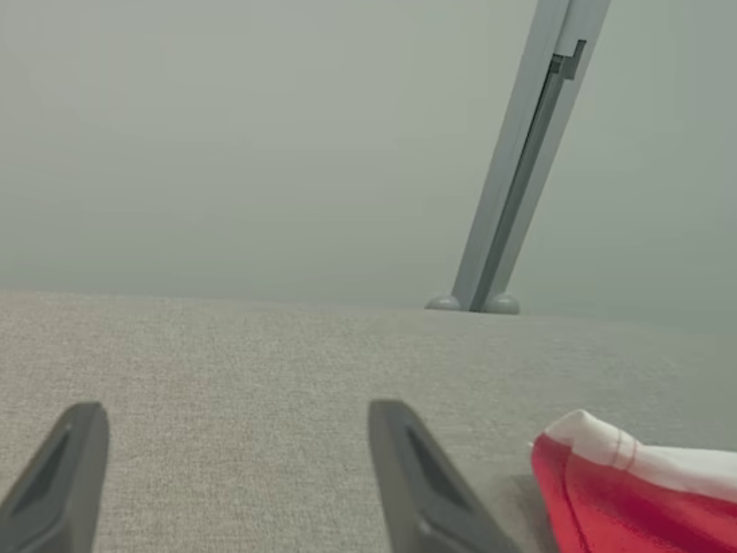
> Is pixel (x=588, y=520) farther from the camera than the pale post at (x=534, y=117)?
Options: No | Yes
No
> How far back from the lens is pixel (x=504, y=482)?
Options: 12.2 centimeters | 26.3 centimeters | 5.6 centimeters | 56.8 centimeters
26.3 centimeters
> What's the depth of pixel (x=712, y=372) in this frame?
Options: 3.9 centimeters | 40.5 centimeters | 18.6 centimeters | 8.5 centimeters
40.5 centimeters
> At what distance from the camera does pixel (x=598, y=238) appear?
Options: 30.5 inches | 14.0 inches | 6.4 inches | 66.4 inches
30.5 inches
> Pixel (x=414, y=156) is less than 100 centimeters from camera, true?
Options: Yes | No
Yes
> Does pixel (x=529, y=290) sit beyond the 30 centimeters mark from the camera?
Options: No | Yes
Yes
